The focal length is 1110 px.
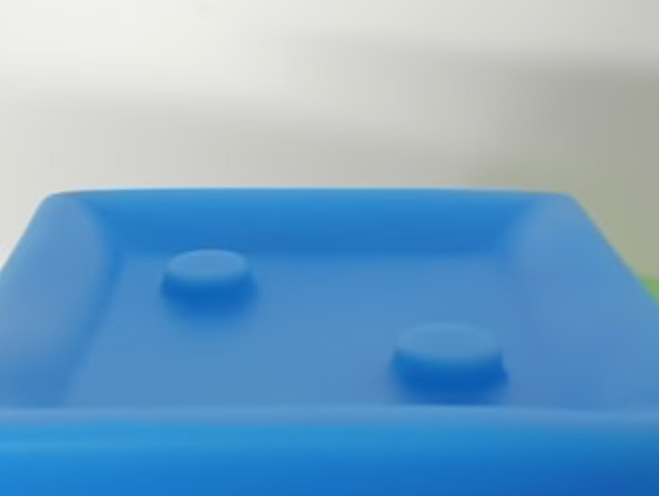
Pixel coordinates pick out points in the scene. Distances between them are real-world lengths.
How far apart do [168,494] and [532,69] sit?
0.177m

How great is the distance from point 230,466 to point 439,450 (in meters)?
0.013

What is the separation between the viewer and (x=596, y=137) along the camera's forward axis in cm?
23.5

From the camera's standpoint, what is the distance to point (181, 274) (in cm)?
9.4

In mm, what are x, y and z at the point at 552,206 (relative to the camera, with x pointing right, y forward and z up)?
(23, 113, 4)

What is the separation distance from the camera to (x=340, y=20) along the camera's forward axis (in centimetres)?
22.8

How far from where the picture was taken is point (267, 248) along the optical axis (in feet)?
0.348

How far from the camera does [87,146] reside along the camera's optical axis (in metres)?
0.236

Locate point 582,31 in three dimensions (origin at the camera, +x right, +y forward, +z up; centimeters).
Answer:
(5.2, 22.9, 4.4)

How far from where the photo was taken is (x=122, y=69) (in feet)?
0.759

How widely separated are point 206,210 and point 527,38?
138 millimetres

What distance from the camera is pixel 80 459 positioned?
0.070 m

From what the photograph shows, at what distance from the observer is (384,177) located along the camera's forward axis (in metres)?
0.238

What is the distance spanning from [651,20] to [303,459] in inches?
7.15

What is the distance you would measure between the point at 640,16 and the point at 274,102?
7.7 cm

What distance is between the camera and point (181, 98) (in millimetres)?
233

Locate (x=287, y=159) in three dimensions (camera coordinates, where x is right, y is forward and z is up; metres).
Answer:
(-0.009, 0.237, 0.019)
